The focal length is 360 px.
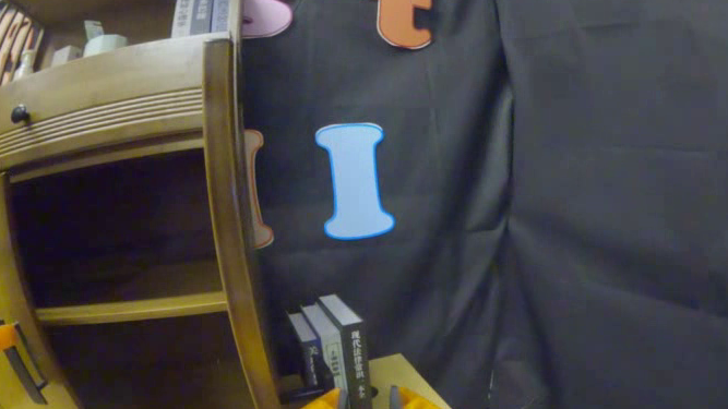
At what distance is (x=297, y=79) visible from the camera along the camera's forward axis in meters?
0.80

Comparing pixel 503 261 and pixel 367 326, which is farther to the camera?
pixel 503 261

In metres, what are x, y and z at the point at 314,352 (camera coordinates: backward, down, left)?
(-0.525, 0.277, 0.082)

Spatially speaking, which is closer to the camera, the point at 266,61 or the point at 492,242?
the point at 266,61

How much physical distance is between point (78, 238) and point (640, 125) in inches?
48.67

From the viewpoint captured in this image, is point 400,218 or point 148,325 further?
point 400,218

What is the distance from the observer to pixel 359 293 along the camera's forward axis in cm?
82.9

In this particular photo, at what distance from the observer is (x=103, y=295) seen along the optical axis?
1.322 ft

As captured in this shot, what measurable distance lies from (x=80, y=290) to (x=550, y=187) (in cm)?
107.6

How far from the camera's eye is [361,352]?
1.730 ft

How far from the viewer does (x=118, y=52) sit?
30.7cm

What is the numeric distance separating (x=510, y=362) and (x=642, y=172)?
0.78 metres

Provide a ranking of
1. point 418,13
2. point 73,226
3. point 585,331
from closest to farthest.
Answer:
point 73,226 → point 585,331 → point 418,13

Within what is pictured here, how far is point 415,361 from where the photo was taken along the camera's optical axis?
89.3cm

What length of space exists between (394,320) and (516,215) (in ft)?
1.61

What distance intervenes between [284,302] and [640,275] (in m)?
0.83

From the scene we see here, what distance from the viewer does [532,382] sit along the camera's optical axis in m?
0.88

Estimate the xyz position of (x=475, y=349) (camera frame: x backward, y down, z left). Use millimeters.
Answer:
(-981, 514, -360)

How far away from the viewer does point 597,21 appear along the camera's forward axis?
64.9 centimetres

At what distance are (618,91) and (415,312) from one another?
851mm

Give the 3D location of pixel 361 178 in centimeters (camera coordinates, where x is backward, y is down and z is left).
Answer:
(-83.4, -7.2, 0.5)

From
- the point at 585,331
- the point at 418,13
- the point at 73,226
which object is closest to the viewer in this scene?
the point at 73,226

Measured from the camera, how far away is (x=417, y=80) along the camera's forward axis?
0.90 metres
